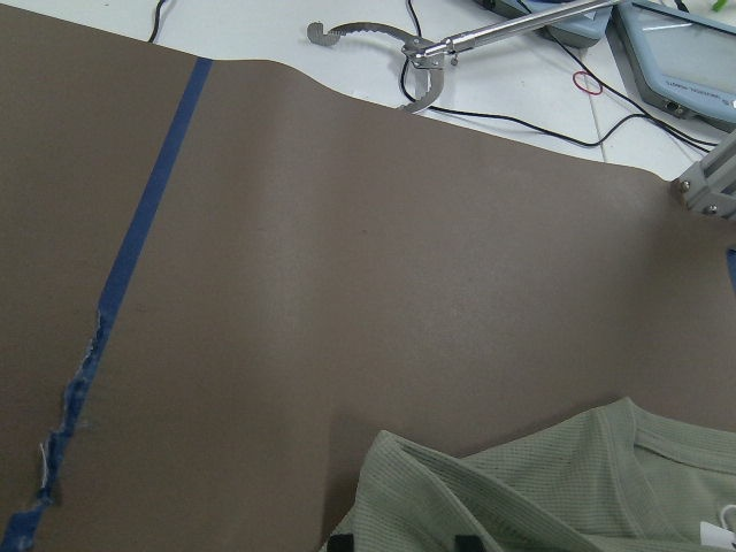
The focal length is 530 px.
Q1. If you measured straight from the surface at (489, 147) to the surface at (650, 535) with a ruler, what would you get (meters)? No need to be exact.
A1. 0.26 meters.

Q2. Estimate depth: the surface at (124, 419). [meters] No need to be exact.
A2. 0.23 meters.

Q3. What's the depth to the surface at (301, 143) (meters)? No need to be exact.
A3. 0.34 meters.

